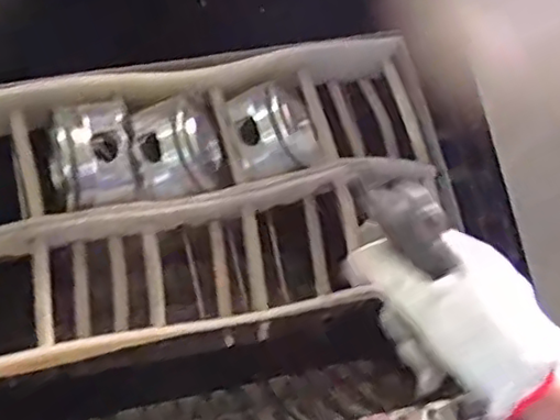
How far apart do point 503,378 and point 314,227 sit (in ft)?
0.856

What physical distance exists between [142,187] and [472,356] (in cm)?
28.6

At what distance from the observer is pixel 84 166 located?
0.502m

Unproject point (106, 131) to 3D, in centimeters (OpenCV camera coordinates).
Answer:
(-13.1, -5.9, 51.7)

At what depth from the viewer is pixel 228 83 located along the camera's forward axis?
59.0 centimetres

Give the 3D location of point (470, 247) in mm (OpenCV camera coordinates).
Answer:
(113, 22, 406)

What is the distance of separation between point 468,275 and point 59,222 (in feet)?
0.984

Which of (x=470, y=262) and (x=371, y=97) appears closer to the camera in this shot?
(x=470, y=262)

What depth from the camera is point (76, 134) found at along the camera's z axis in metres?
0.504

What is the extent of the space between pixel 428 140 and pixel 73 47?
0.362m

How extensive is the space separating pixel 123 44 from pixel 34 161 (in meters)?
0.206

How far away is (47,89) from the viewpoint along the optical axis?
1.809 feet

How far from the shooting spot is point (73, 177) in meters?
0.502

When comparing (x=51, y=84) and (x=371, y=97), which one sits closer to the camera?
(x=51, y=84)

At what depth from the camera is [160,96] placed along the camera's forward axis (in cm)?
58.3

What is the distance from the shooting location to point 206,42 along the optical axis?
752 millimetres

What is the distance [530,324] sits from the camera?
0.385 metres

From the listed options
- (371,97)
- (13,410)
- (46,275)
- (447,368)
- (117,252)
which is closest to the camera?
(447,368)

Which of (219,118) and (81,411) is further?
(81,411)

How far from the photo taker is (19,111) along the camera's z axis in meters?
0.549

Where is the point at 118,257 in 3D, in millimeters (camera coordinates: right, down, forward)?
(-135, 40, 573)

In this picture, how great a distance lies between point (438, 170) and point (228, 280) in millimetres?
201

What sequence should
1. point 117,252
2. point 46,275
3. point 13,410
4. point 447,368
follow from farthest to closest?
point 13,410 > point 117,252 > point 46,275 > point 447,368
